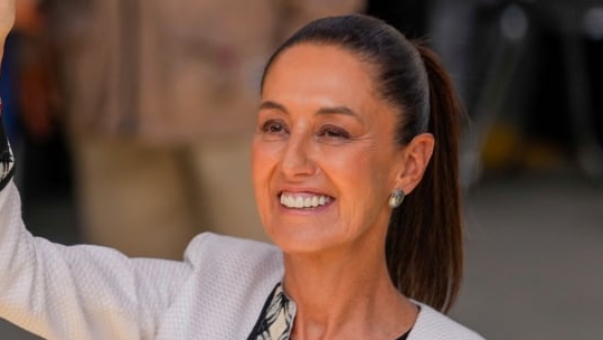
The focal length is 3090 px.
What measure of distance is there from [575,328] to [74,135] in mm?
2921

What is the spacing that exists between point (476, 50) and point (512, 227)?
1.97m

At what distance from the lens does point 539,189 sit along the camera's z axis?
12.3 meters

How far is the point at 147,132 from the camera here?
6.34 m

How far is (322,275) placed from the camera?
4154mm

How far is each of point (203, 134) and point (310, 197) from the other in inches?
95.8

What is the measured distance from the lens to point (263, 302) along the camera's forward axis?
423cm

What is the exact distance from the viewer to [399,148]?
4.16m

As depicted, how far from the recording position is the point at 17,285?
3906 mm

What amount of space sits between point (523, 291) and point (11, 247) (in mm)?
6214

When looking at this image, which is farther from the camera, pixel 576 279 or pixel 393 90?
pixel 576 279

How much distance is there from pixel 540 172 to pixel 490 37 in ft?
2.11

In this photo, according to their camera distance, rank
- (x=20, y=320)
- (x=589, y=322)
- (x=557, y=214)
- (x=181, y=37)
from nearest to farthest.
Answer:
1. (x=20, y=320)
2. (x=181, y=37)
3. (x=589, y=322)
4. (x=557, y=214)

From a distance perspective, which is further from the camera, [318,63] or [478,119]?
[478,119]

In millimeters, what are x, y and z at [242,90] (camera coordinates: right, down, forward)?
(-123, -166, 6396)

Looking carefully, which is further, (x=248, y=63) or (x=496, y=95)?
(x=496, y=95)

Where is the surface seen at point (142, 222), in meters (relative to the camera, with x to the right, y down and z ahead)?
(-0.35, 0.11, 6.78)

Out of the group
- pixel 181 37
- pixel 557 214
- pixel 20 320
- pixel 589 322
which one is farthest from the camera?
pixel 557 214

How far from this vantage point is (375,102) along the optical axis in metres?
4.08

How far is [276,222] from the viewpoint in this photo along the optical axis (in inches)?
157

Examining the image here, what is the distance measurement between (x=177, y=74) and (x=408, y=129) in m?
2.15

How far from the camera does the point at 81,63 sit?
21.2ft

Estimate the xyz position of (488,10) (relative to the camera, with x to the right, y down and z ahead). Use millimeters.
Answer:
(691, -590, 11426)
